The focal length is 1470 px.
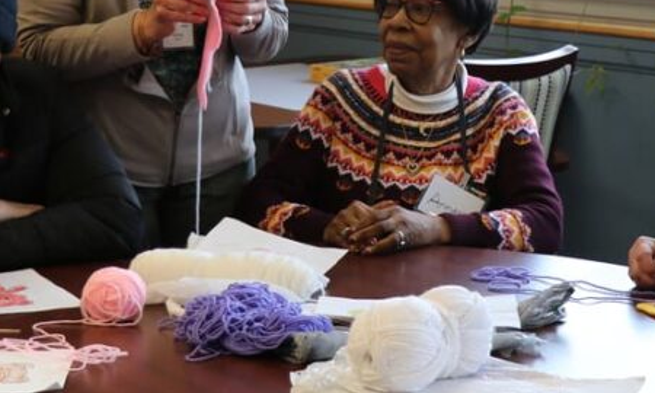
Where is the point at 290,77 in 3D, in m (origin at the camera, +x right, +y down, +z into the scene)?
(-0.11, -0.37, 4.51)

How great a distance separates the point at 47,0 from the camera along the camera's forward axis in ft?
8.99

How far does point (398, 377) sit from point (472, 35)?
1209 mm

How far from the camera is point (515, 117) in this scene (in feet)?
9.09

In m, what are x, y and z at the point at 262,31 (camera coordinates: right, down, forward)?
(-0.13, -0.32, 2.83)

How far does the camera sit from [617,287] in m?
2.32

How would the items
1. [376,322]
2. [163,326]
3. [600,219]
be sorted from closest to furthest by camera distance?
[376,322], [163,326], [600,219]

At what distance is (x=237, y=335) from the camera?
6.49 feet

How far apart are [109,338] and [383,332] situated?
47 cm

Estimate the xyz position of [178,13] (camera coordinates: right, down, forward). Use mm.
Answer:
(-262, -320, 2563)

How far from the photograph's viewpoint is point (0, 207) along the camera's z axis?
2448 mm

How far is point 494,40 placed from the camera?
14.5 feet

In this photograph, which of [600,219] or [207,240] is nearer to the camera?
[207,240]

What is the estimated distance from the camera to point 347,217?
8.41ft

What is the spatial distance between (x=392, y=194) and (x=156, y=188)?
0.46 m

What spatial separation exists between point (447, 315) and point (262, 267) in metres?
0.46

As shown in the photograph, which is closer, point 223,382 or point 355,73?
point 223,382

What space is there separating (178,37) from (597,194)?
1.91 metres

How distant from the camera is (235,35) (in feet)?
9.15

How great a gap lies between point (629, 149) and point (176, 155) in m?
1.75

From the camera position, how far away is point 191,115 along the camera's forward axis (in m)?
2.82

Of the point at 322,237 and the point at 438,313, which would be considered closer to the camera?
the point at 438,313

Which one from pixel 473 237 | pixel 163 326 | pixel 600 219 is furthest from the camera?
pixel 600 219
